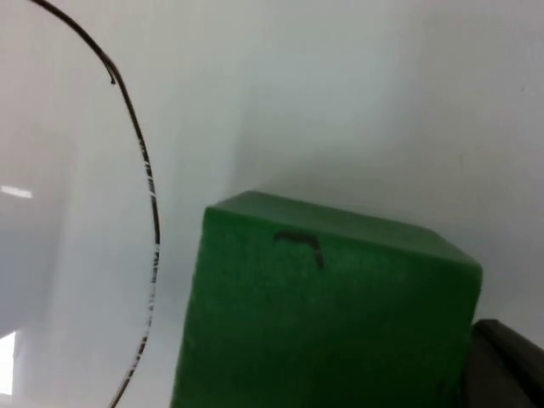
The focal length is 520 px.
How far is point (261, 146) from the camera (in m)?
0.143
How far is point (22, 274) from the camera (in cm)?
15.6
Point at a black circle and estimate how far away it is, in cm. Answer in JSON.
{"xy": [145, 195], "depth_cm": 14.9}
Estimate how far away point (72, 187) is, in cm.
15.1
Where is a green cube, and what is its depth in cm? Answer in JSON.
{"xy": [323, 315], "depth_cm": 9.4}
